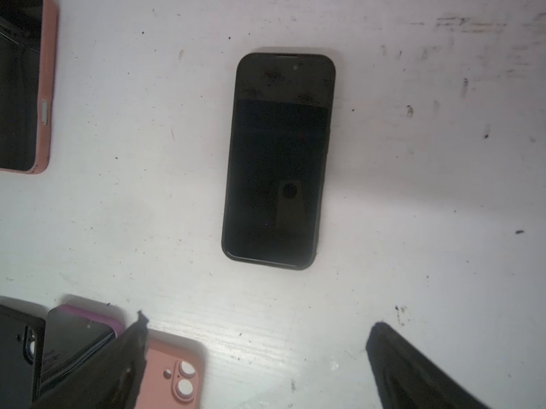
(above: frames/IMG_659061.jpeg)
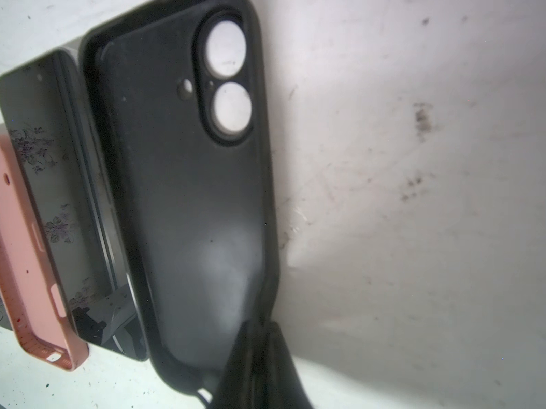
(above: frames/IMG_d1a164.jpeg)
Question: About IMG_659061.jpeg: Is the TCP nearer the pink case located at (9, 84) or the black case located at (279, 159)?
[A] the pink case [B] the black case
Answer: B

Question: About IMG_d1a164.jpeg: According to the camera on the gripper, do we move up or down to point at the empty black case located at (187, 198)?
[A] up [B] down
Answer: A

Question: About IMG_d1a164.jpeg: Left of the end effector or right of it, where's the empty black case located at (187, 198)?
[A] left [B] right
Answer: A

